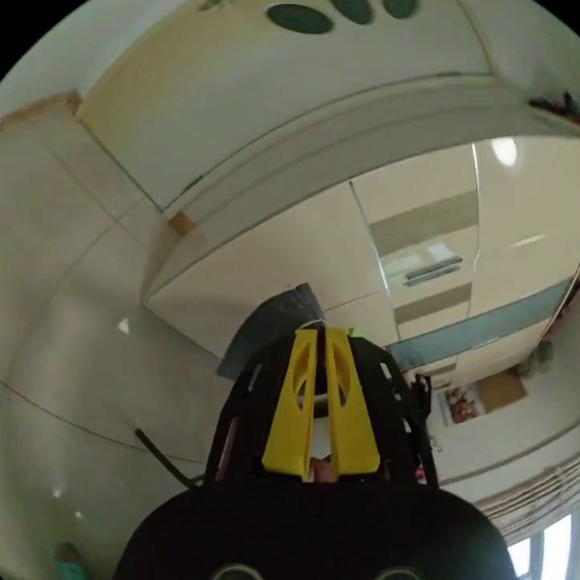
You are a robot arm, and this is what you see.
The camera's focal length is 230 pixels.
Q1. I need to know which is nearer the camera, the spot at pixel x=249, y=300 or the spot at pixel x=333, y=254.
A1. spot at pixel x=333, y=254

Q2. depth of the spot at pixel x=431, y=307
I need it in mm. Digits only.
A2. 1056

Q3. Which lies at the greater depth: the spot at pixel x=136, y=384 or the spot at pixel x=491, y=316?
A3. spot at pixel x=491, y=316

Q4. Taking depth into account, what's the distance between the spot at pixel x=346, y=252 and the spot at pixel x=136, y=384? I need it in mm. Digits only.
A4. 1115

Q5. camera to the spot at pixel x=346, y=252 distance pls
I need it in mm. Digits only.
A5. 838

Q6. Please estimate how far the spot at pixel x=249, y=300 lies from the spot at pixel x=476, y=207. I need it in mm. Digits only.
A6. 1024

